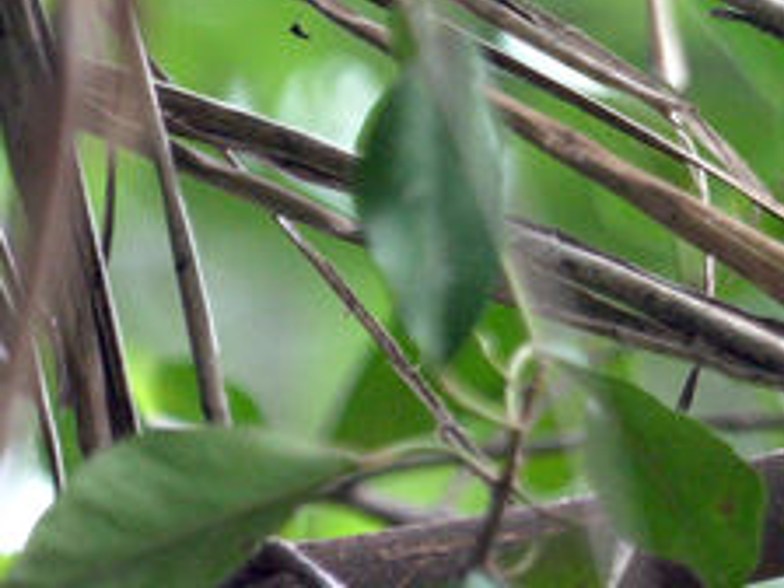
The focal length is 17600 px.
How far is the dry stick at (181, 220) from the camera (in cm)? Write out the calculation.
Endpoints: (127, 12), (223, 425)
True size ≈ 7.9 cm
Size in pixels = √((223 - 127)² + (425 - 12)²) = 424 px
Depth = focal length · true size / size in pixels = 17600 · 7.9 / 424 = 327.9 cm
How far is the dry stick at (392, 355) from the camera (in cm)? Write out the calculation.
Endpoints: (281, 214), (492, 482)
True size ≈ 7.3 cm
Size in pixels = √((492 - 281)² + (482 - 214)²) = 341 px
Depth = focal length · true size / size in pixels = 17600 · 7.3 / 341 = 376.8 cm
